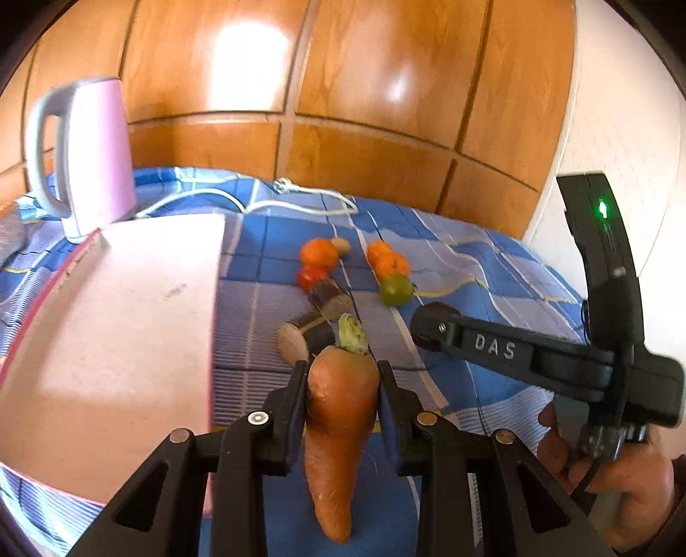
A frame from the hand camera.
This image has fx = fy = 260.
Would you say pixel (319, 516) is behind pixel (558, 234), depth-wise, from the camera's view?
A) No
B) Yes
A) No
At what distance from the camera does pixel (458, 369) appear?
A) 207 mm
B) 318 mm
A) 207 mm
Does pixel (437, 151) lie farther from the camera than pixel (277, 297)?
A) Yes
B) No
A) Yes
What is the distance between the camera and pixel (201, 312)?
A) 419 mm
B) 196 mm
B) 196 mm
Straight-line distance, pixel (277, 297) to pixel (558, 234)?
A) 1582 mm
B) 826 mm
B) 826 mm
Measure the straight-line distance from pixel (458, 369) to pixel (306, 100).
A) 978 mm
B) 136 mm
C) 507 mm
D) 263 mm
C) 507 mm
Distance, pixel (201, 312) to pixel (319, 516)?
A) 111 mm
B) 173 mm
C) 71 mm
B) 173 mm
